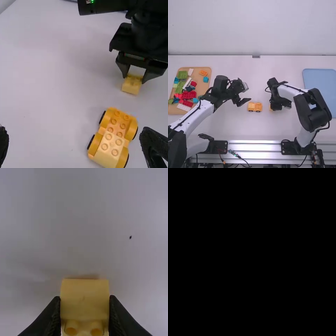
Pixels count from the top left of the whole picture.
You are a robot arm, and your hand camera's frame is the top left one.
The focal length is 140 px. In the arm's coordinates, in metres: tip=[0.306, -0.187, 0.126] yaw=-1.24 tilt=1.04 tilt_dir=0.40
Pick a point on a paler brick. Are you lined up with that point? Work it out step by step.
Paler brick: at (107, 149)
Where the gripper would land if lowered vertically: (83, 157)
Offset right in the image ≈ 0.037 m
Offset up in the image ≈ 0.007 m
Image right, in the arm's axes = (cos(yaw), sin(yaw)) = (cos(-1.24), sin(-1.24)) = (0.325, -0.946)
Image up, in the arm's axes = (-sin(yaw), cos(yaw)) = (0.946, 0.325)
Move = offset right · image right + offset up · image up = 0.037 · (0.325, -0.946) + 0.007 · (0.946, 0.325) = (0.019, -0.033) m
Target = tip + move = (0.306, -0.187) + (0.019, -0.033) = (0.325, -0.220) m
Length of the move = √(0.019² + (-0.033)²) = 0.038 m
Lined up (within 0.02 m)? 0.038 ≥ 0.02, so no
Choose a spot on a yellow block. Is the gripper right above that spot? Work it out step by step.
Yellow block: at (131, 87)
Where the gripper would land if lowered vertically: (83, 157)
Offset right in the image ≈ 0.101 m
Offset up in the image ≈ 0.121 m
Image right, in the arm's axes = (cos(yaw), sin(yaw)) = (cos(-1.24), sin(-1.24)) = (0.325, -0.946)
Image up, in the arm's axes = (-sin(yaw), cos(yaw)) = (0.946, 0.325)
Move = offset right · image right + offset up · image up = 0.101 · (0.325, -0.946) + 0.121 · (0.946, 0.325) = (0.147, -0.056) m
Target = tip + move = (0.306, -0.187) + (0.147, -0.056) = (0.453, -0.243) m
Length of the move = √(0.147² + (-0.056)²) = 0.157 m
Lined up (within 0.02 m)? 0.157 ≥ 0.02, so no
